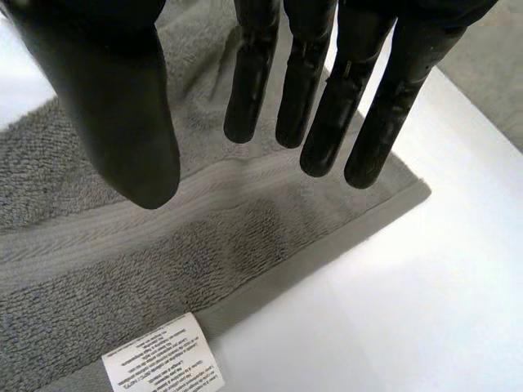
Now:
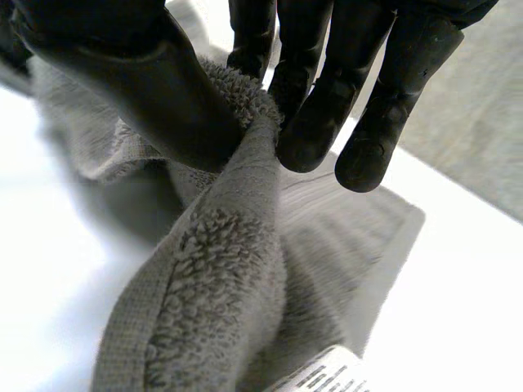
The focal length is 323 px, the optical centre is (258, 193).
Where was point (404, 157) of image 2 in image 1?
[467, 112]
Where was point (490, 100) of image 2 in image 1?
out of view
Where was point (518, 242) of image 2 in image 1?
out of view
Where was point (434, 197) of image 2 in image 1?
[477, 165]
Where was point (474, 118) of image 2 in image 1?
out of view
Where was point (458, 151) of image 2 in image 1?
out of view
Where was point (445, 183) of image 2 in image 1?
[504, 150]
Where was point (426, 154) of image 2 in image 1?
[496, 113]
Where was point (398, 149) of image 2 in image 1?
[465, 101]
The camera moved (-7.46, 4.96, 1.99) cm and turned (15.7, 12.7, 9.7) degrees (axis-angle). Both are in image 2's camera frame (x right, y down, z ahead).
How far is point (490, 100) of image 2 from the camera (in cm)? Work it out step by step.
Same point in image 1: out of view, so can't triangulate
Depth by eye: about 60.2 cm
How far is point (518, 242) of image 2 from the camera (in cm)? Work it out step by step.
Same point in image 1: out of view, so can't triangulate
Depth by eye: about 51.6 cm
